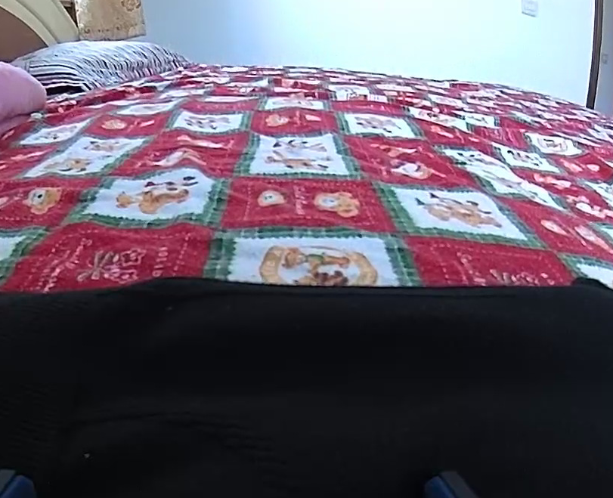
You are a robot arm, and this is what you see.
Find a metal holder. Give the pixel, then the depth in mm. I can't find the metal holder in this picture.
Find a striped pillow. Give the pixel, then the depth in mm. (96, 58), 986 mm
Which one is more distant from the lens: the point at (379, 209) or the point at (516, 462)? The point at (379, 209).
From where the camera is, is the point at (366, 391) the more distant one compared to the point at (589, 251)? no
